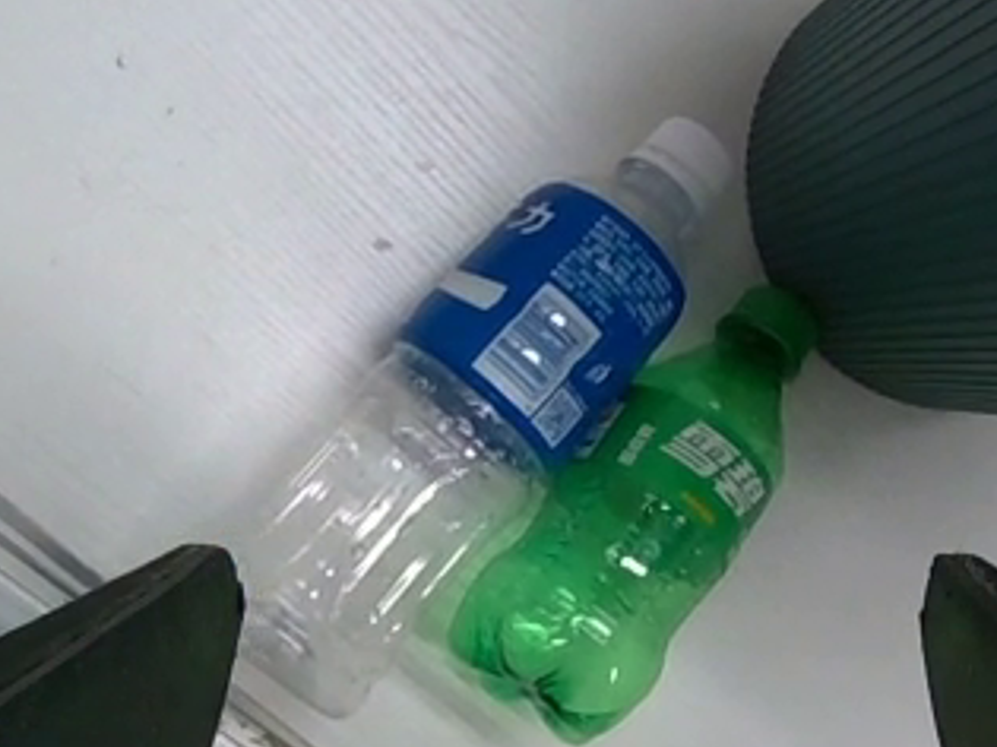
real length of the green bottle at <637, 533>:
0.157 metres
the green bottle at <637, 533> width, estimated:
0.053 metres
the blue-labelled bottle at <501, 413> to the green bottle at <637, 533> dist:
0.054 metres
